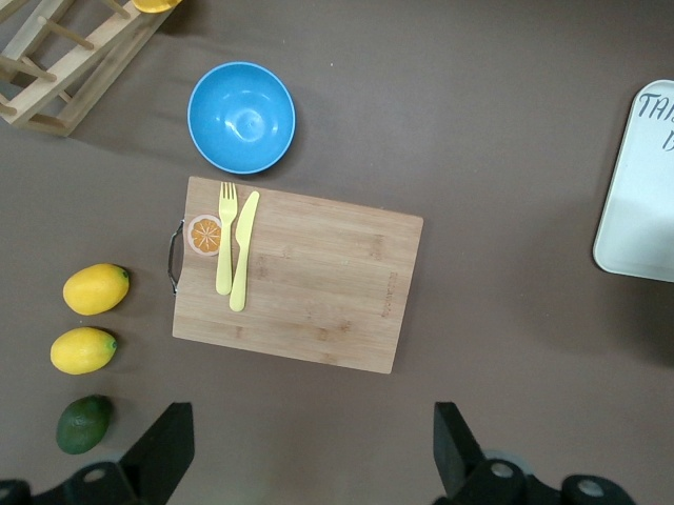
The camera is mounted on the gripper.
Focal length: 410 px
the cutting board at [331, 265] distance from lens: 581 millimetres
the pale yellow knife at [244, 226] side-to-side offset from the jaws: left 123 millimetres
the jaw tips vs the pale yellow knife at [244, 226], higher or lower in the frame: lower
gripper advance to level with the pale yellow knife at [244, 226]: 411 millimetres
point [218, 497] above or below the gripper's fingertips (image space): below
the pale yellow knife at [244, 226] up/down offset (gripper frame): up 69 millimetres
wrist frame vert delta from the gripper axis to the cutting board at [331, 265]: up 13 millimetres
